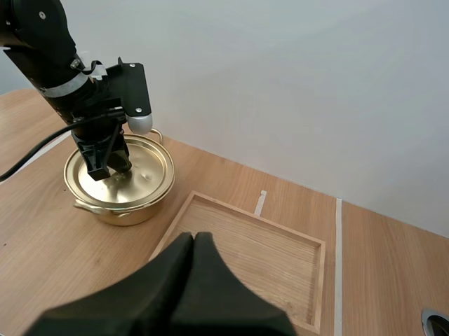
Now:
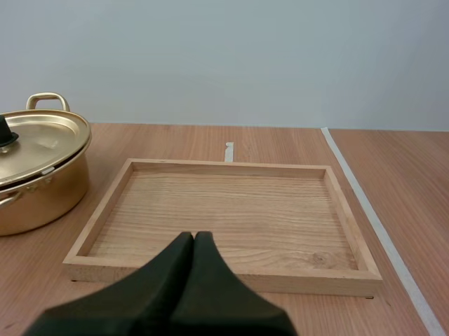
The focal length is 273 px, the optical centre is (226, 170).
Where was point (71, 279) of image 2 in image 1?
hidden
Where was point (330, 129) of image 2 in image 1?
[343, 201]
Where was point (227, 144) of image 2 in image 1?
[262, 192]
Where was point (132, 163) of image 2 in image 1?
[194, 195]
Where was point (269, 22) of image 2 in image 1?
[321, 121]
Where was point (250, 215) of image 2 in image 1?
[259, 261]
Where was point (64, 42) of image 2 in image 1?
[169, 85]
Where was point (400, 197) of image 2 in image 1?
[365, 280]
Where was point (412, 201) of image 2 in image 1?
[371, 286]
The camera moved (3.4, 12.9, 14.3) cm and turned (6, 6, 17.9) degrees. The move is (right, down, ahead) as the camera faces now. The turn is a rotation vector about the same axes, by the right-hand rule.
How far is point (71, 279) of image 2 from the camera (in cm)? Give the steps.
In image 1: hidden, so can't triangulate
Estimated depth ≈ 23.4 cm
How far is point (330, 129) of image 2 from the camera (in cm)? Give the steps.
In image 1: (343, 201)
Lens distortion: small
Corrected for the turn = (343, 201) rotated by (-6, -6, -17.9) degrees = (320, 196)
Parallax in y = 196 − 129 = 67 px
Pixels from centre = 196 − 170 = 26 px
Depth = (focal length × move down − pixels from centre × move ahead) ÷ parallax = (273 × 12.9 − 26 × 14.3) ÷ 67 = (3521.7 − 371.8) ÷ 67 = 3149.9 ÷ 67 = 47.0 cm
